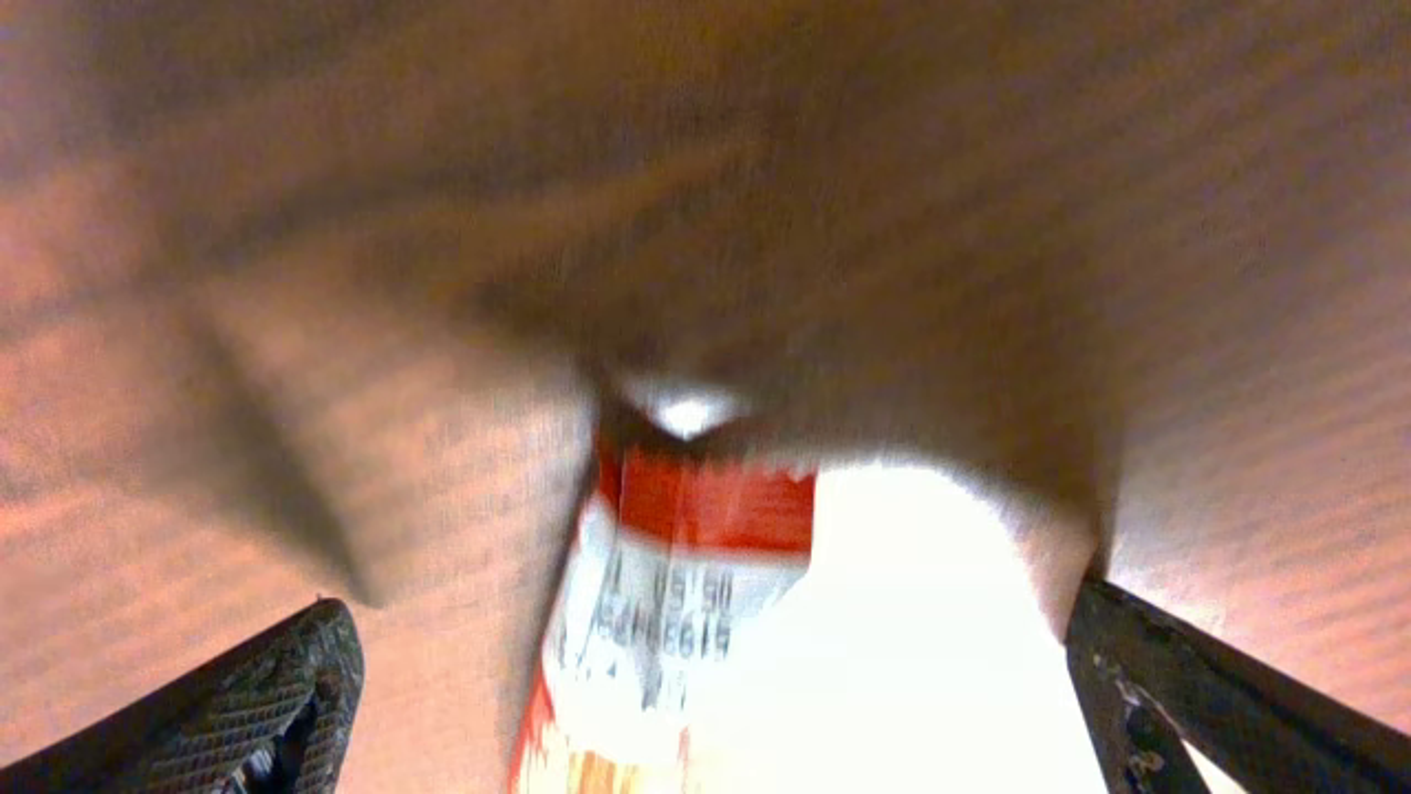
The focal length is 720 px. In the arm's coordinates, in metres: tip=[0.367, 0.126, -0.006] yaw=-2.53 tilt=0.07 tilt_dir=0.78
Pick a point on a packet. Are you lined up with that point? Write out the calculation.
Packet: pixel (693, 539)
Where the gripper would land: (697, 656)
Error right in the image: about -0.001 m
Error up in the image: about 0.020 m
Image right, in the arm's axes = (cos(yaw), sin(yaw)) = (cos(-2.53), sin(-2.53)) = (-0.819, -0.574)
Image up, in the arm's axes = (-sin(yaw), cos(yaw)) = (0.574, -0.819)
Move = error right * image right + error up * image up = -0.001 * (-0.819, -0.574) + 0.020 * (0.574, -0.819) = (0.012, -0.016) m
New position = tip + move = (0.367, 0.126) + (0.012, -0.016) = (0.379, 0.110) m
Length of the move = sqrt(0.012^2 + (-0.016)^2) = 0.02000 m
Lined up (within 0.02 m)? 0.02000 >= 0.02, so no
